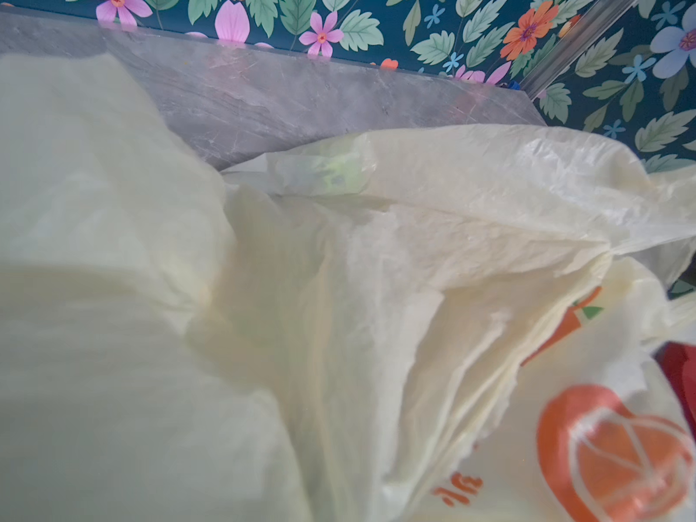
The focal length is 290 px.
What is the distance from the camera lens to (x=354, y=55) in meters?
0.45

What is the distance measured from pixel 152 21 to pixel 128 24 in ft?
0.08

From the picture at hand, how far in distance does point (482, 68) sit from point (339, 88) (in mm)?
343

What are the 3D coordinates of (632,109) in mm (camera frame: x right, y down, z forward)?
(470, -237, 554)

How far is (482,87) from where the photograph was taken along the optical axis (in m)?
0.56

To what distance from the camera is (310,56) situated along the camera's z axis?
40.4cm

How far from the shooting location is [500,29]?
0.52 meters

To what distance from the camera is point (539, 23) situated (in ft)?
1.78

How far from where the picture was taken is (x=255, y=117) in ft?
1.02

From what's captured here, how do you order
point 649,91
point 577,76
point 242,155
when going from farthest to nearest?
1. point 577,76
2. point 649,91
3. point 242,155

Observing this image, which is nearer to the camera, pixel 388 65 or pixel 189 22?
pixel 189 22

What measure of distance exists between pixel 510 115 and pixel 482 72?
0.10 metres

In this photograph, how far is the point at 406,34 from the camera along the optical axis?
459 mm

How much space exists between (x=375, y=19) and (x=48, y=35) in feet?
1.26

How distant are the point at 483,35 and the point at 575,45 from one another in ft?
0.66

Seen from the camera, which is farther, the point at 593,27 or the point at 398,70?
the point at 593,27

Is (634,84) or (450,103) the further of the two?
(634,84)

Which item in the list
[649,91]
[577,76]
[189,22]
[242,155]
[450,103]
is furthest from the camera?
[577,76]

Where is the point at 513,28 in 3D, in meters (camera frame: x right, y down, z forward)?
(0.271, -0.363, 0.528)

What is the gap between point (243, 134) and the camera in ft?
0.96

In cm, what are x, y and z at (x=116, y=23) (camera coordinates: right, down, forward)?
(-26.2, -25.2, 30.2)

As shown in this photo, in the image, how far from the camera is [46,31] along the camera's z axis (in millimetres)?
247
